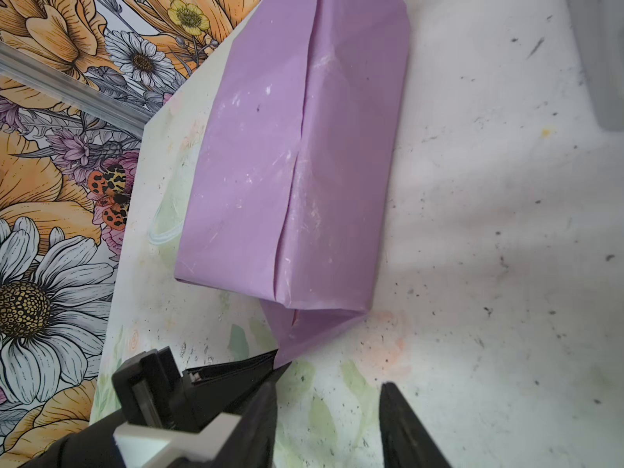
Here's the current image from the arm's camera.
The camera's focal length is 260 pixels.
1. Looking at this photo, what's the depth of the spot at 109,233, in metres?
About 0.669 metres
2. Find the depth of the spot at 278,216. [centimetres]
About 13.8 centimetres
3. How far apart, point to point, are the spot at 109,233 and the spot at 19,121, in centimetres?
About 25.4 centimetres
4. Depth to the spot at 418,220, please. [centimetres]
About 17.2 centimetres
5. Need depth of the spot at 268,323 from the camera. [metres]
About 0.246 metres
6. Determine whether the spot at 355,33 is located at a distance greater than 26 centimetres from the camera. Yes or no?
No
